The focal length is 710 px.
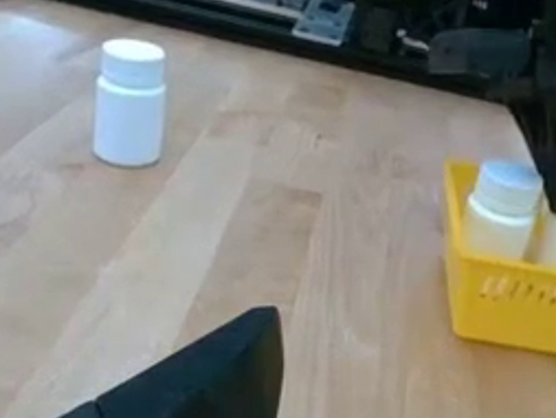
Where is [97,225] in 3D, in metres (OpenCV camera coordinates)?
(-0.090, 0.008, 0.398)

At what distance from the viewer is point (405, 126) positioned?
1.894 ft

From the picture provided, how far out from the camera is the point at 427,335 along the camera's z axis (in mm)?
349

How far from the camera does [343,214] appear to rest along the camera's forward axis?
0.439 m

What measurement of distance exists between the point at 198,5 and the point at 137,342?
46.8cm

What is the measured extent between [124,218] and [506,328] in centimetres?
21.1

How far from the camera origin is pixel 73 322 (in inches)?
13.06

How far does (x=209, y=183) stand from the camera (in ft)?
1.476

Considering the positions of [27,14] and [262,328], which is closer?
[262,328]

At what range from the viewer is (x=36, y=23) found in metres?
0.649

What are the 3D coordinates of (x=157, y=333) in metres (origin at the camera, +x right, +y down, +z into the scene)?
(-0.051, 0.054, 0.331)

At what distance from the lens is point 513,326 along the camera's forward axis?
33.7cm

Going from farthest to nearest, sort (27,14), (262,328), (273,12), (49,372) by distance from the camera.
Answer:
(273,12)
(27,14)
(49,372)
(262,328)

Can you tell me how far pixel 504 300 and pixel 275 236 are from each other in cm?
13.7

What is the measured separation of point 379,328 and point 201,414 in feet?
0.910

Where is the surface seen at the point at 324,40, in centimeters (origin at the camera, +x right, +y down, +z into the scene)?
(4.5, -15.9, 67.9)

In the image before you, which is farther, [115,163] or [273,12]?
[273,12]

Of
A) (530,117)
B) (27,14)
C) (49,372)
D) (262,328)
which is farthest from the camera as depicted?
(27,14)

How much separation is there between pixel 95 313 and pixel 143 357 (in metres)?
0.036

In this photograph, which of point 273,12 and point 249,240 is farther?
point 273,12

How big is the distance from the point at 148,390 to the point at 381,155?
1.494 ft

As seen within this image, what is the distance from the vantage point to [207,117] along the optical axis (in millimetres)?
534

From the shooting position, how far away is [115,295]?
0.349 m
